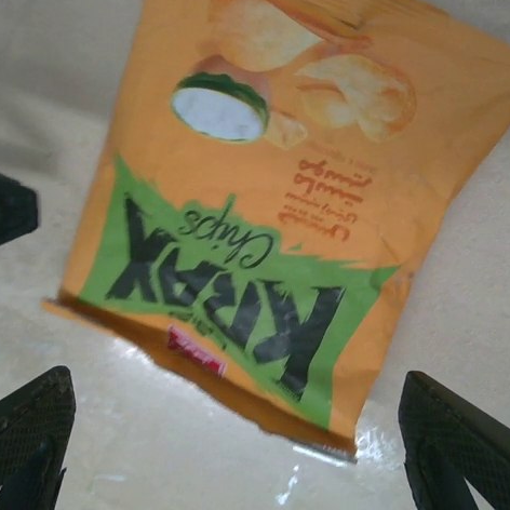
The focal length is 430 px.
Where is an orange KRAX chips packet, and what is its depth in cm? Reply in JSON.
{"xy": [258, 207], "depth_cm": 15.8}
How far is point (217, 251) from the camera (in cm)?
16.7
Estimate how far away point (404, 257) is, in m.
0.15
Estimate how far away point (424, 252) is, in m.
0.16
